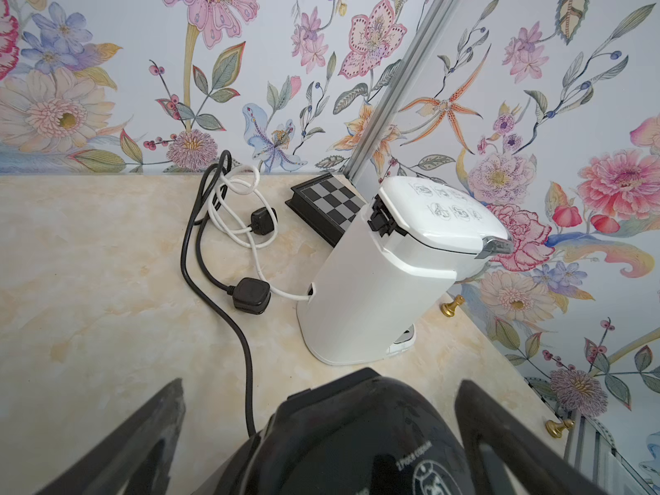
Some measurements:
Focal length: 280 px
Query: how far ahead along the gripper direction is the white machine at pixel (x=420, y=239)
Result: 16.8 centimetres
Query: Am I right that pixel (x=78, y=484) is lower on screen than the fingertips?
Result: yes
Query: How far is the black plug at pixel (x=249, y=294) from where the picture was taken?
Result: 35.7 centimetres
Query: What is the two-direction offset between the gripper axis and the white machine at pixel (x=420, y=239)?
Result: 9.2 centimetres right, then 2.7 centimetres down
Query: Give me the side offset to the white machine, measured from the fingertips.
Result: 9.2 centimetres right
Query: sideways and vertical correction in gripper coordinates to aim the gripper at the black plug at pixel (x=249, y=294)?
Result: 9.3 centimetres left, then 13.1 centimetres down
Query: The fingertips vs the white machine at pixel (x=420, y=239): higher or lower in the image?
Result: lower
